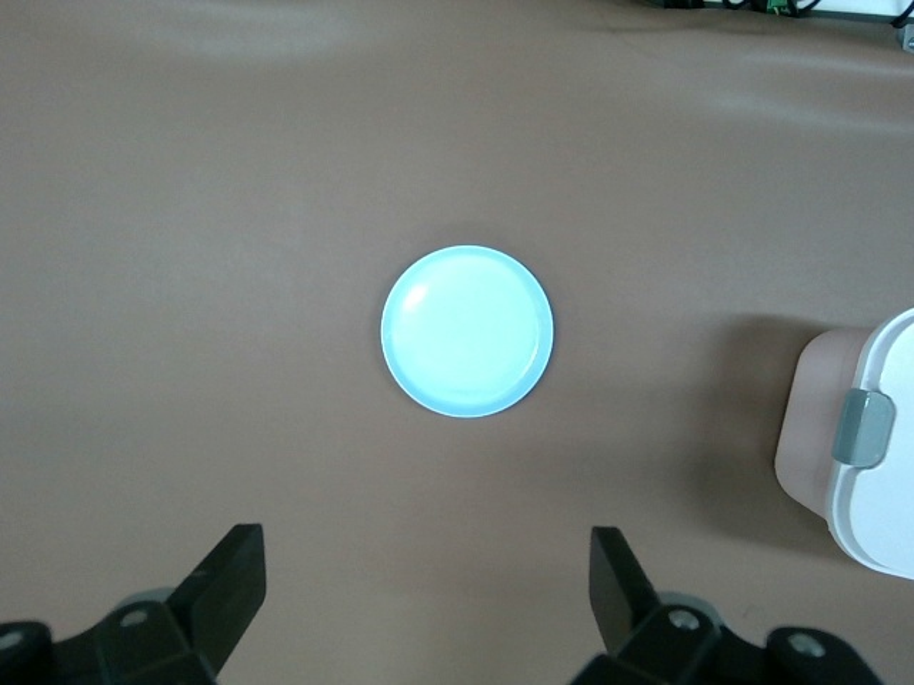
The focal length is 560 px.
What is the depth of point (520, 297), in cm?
60.5
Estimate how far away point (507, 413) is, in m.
0.621
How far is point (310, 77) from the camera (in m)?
0.604
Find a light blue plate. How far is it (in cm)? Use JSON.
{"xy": [467, 314], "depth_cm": 60.8}
